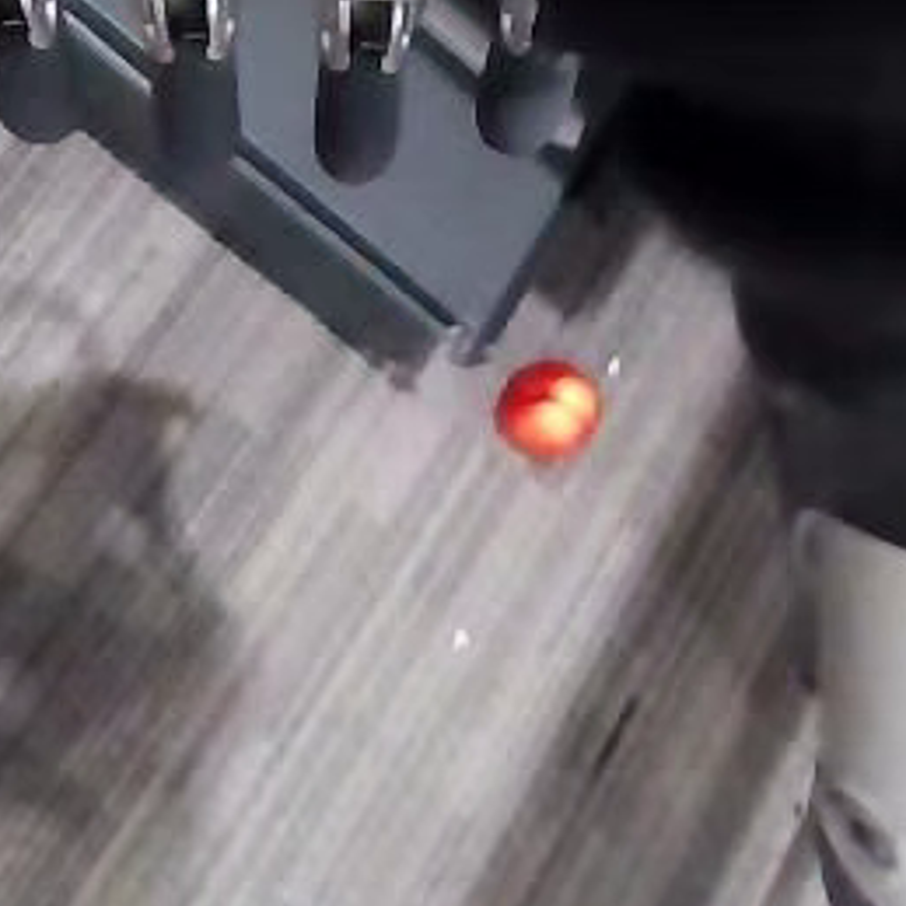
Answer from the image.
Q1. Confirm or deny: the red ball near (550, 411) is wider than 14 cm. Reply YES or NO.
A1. NO

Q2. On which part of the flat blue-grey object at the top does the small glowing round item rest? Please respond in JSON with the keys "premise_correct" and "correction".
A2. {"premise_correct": false, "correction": "The small round item does not rest on the blue-grey object; it is on the pale streaked surface, just beyond the object's lower corner."}

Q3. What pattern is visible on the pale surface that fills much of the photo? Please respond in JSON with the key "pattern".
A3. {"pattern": "streaky, wood-grain-like lines running diagonally"}

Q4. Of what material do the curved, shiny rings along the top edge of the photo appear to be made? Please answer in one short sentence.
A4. They appear to be made of metal.

